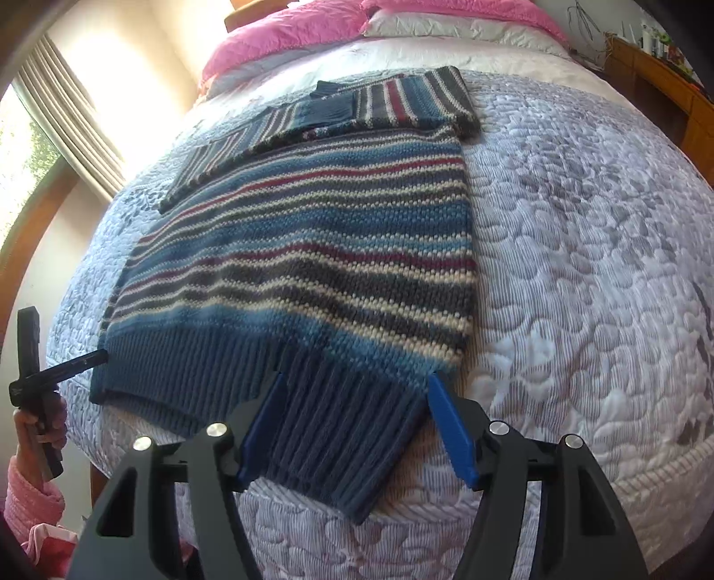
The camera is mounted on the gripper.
(1) What's the depth to the point at 472,449? Use millimetres. Number only.
Solution: 66
(2) i need the depth for the striped sweater near 303,249
Use millimetres. Number only.
Solution: 197
(3) How far is the bed near 580,249 from the point at 126,321? Use millimetres. Number only.
Solution: 473
(4) How far is the point at 170,375 from the striped sweater near 303,249? Use millimetres. Number only.
Solution: 162
(5) Is the point at 256,269 in front of the bed near 580,249, as seen from the camera? Reply YES or NO.
Solution: NO
(6) The point at 173,261: more than 130 mm from the lens or not? Reply YES or NO.
Solution: YES
(7) For this photo, is the point at 170,375 or the point at 126,321 closer to the camera?
Solution: point at 170,375
